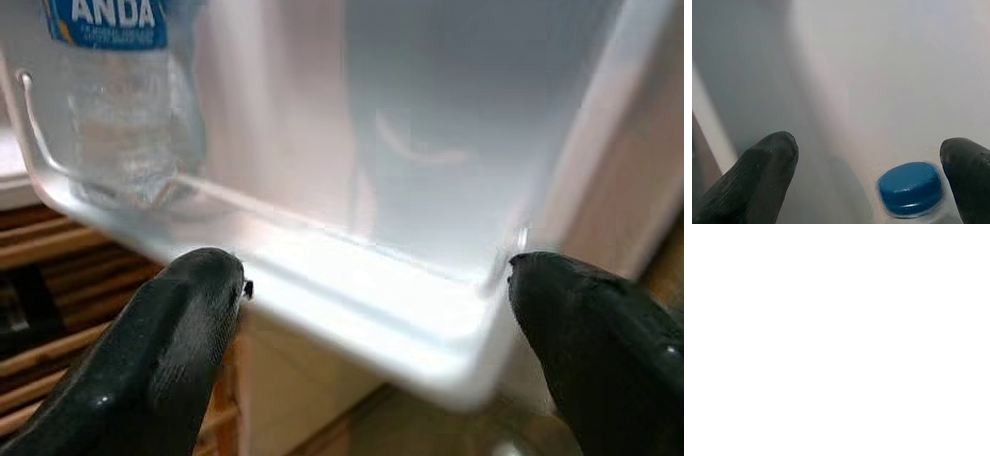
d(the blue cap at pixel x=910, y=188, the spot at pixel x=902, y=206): 8 mm
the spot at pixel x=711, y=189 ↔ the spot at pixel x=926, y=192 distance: 76 mm
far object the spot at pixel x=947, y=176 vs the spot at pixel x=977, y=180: the spot at pixel x=947, y=176
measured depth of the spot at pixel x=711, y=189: 65 mm
